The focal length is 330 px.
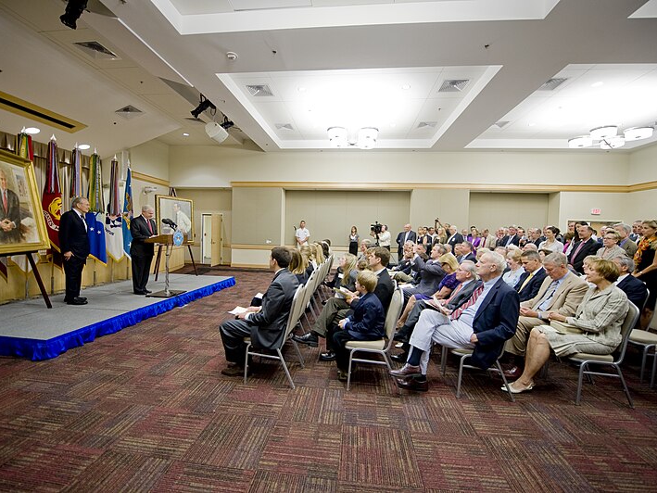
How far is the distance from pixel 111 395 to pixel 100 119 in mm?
5572

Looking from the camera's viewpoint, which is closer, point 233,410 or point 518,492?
point 518,492

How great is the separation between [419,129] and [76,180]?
7645mm

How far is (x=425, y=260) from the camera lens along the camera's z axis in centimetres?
564

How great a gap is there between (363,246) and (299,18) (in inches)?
139

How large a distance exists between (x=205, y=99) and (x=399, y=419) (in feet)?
21.6

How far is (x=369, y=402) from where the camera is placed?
8.94ft

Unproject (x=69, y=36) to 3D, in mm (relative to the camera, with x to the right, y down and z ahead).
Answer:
(-3285, -2668, 4139)

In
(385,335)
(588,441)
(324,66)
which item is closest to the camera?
(588,441)

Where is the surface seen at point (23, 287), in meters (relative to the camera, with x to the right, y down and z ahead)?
(-4.80, 0.65, 5.12)

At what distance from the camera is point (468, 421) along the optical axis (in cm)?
251

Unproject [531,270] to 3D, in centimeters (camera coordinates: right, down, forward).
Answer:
(233, 27, 384)

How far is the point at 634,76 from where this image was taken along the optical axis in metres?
5.37

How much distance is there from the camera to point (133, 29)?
3.79 meters

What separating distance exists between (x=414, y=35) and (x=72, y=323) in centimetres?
516

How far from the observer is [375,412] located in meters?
2.58

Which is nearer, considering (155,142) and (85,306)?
(85,306)

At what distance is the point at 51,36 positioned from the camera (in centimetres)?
409

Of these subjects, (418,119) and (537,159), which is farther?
(537,159)

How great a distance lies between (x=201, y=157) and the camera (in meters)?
10.9

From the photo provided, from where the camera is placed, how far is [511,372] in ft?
10.6

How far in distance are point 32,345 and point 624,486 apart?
4.77 meters

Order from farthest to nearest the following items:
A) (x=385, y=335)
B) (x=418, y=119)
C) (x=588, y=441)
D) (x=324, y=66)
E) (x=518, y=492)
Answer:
(x=418, y=119), (x=324, y=66), (x=385, y=335), (x=588, y=441), (x=518, y=492)
